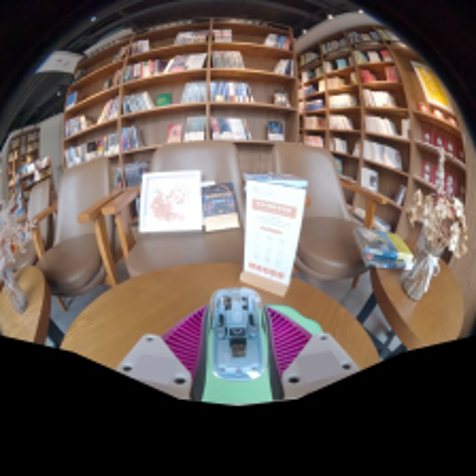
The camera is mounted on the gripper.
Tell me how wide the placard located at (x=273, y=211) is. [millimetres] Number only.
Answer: 99
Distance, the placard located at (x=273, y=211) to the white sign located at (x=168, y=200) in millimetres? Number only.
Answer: 640
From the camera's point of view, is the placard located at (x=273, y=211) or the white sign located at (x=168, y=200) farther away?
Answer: white sign
